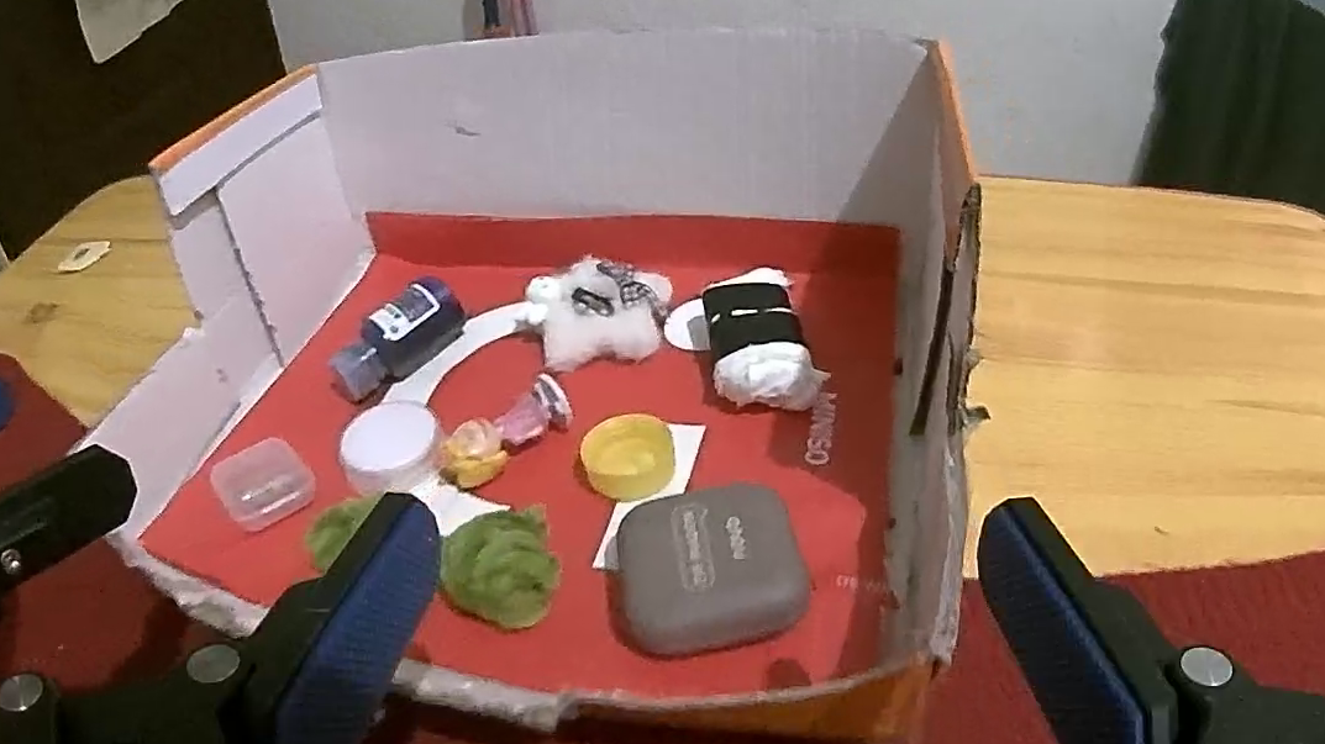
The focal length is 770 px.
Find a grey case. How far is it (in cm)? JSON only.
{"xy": [713, 571], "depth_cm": 19.3}
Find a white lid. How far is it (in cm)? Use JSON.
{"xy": [390, 444], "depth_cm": 25.6}
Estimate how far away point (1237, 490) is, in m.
0.225
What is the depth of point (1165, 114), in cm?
111.1
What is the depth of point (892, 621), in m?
0.193
